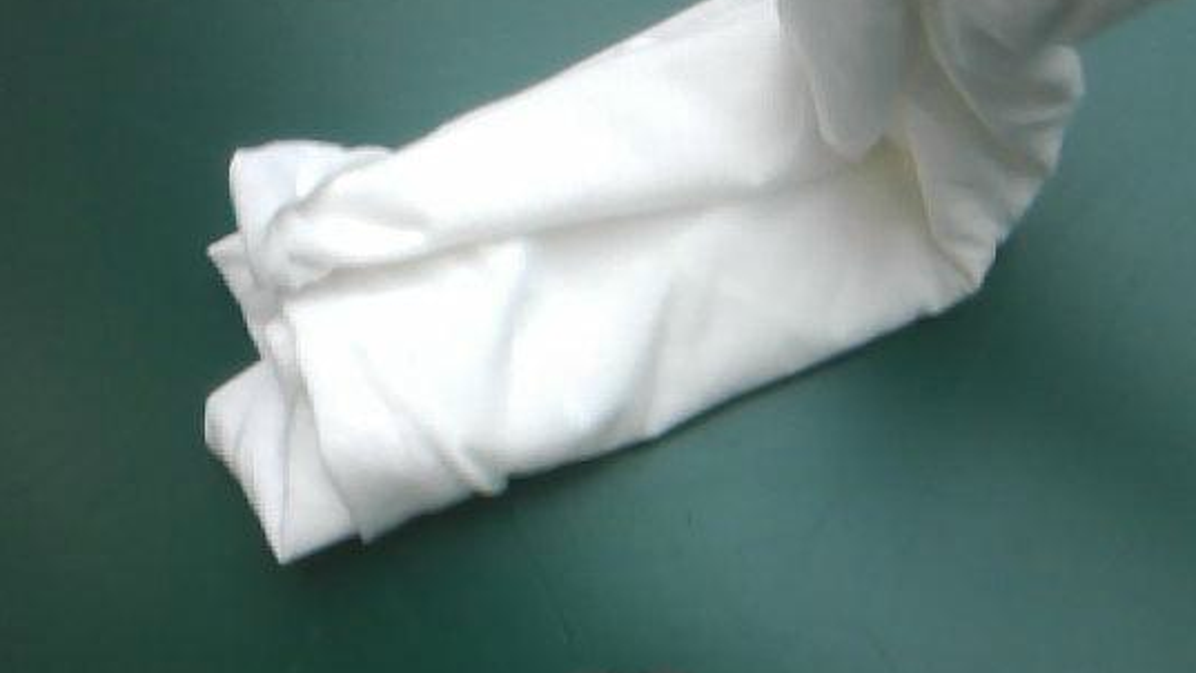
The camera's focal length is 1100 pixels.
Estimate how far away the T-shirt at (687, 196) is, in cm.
38.7
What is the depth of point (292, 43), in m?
0.408
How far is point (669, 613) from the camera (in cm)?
35.0
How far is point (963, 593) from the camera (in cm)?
34.3
